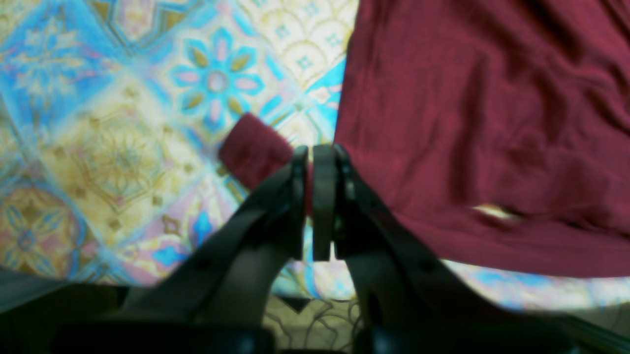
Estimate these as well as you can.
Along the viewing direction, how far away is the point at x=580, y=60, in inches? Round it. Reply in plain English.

Somewhere near 8 inches.

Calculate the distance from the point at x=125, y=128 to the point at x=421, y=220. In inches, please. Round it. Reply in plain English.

The distance is about 9 inches.

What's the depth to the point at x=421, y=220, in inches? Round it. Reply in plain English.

Around 8 inches.

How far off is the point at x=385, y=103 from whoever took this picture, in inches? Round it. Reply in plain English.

Estimated at 8 inches.

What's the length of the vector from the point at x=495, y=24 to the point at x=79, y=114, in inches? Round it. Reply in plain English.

I'd say 12 inches.

